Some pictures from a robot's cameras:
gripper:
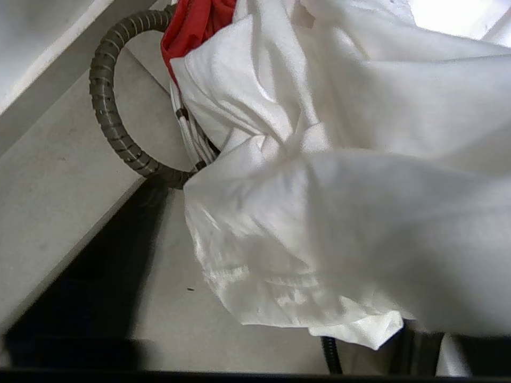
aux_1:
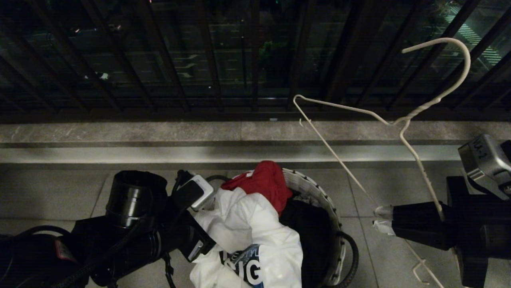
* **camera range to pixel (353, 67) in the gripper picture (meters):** 0.121
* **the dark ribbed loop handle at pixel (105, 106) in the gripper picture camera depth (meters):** 0.187
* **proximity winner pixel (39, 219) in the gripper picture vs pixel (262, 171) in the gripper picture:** pixel (262, 171) in the gripper picture
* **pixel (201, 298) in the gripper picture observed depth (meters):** 0.601
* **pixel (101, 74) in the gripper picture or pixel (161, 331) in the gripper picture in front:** pixel (101, 74) in the gripper picture
